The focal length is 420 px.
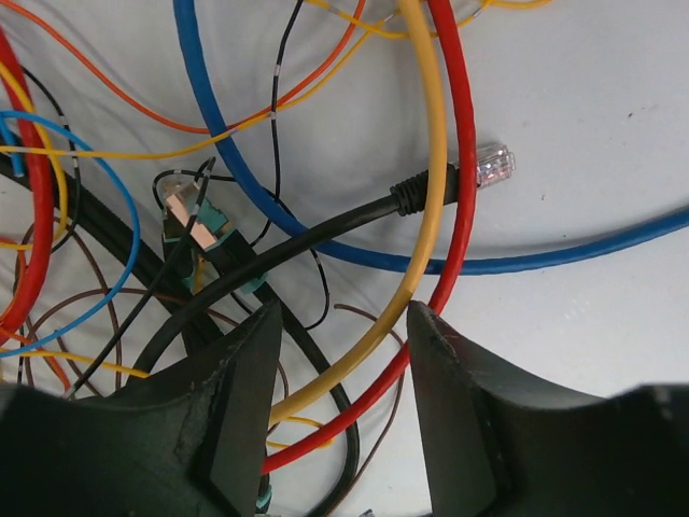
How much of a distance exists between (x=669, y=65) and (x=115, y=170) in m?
0.19

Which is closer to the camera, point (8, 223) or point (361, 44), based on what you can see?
point (361, 44)

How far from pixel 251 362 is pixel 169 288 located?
2.95 inches

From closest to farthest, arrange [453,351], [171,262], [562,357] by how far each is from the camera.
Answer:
[453,351] < [171,262] < [562,357]

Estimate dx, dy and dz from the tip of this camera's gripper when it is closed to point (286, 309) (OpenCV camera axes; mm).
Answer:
(-23, 1, 19)

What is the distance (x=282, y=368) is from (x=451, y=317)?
78mm

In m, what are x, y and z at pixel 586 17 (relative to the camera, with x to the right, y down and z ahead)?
(0.075, -0.077, 0.131)

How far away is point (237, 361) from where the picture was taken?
0.09 meters

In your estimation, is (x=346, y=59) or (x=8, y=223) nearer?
(x=346, y=59)

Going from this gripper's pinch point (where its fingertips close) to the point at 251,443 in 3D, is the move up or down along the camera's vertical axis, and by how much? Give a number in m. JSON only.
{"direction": "down", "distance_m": 0.026}

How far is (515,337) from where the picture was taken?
18.5 centimetres

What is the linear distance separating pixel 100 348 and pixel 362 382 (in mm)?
119

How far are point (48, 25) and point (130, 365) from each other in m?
0.14

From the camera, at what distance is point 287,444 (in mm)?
212

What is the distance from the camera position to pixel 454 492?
0.08 m

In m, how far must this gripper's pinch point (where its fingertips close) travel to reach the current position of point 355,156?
0.06

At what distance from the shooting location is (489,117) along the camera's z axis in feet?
0.47

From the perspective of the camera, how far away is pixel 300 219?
0.16 m

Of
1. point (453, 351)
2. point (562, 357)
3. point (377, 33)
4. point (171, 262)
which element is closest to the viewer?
point (453, 351)

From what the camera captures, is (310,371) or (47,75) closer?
(47,75)

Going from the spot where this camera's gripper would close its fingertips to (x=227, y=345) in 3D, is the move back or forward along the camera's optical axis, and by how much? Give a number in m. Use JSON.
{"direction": "back", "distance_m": 0.047}

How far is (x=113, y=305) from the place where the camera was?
0.18 metres

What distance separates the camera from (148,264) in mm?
154

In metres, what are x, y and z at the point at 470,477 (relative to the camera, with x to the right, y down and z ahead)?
(0.021, 0.038, 0.073)

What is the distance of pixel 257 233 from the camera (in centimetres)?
15.9

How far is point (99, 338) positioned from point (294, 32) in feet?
0.49

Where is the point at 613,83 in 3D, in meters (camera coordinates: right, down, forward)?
(0.089, -0.060, 0.140)
